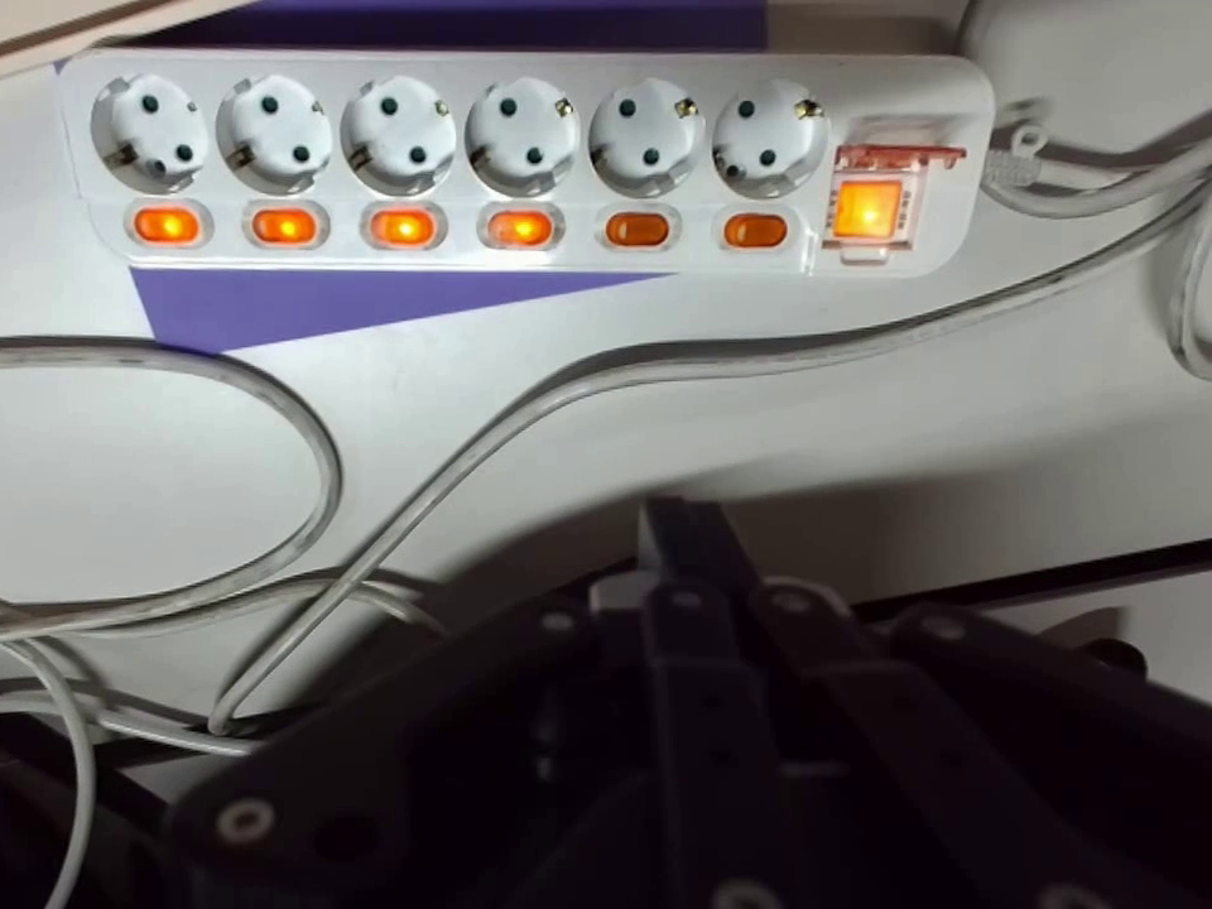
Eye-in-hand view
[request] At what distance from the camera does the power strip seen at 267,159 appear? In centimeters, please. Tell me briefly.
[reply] The power strip seen at 267,159 sits 33.2 centimeters from the camera.
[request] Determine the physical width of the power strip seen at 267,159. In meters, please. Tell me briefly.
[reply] The width of the power strip seen at 267,159 is 0.072 meters.
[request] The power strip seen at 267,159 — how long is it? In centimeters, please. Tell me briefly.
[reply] At full length, the power strip seen at 267,159 measures close to 31.0 centimeters.
